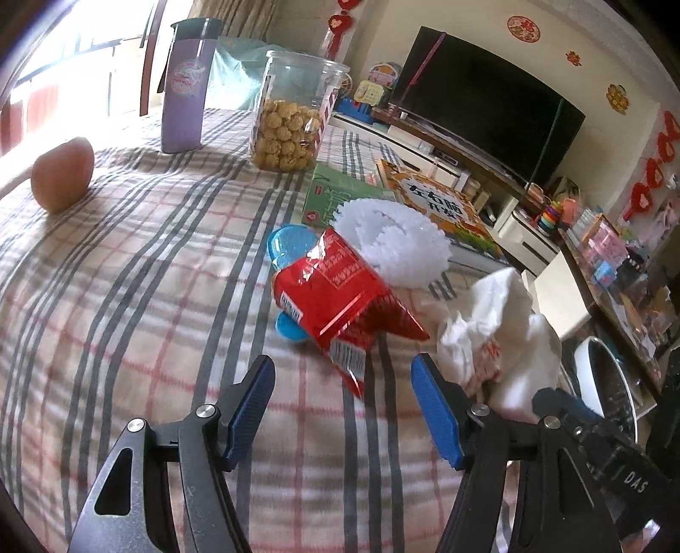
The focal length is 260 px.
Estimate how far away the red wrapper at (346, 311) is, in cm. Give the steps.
True size ≈ 4.3 cm
Edge pixels: (314, 339), (382, 280)
Apparent size = √((382 - 314)² + (339 - 280)²) = 90 px
Distance from the camera = focal length · true size / apparent size = 260 · 4.3 / 90 = 12.4 cm
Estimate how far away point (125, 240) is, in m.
0.157
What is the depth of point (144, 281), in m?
0.140
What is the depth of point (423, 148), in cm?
141.9
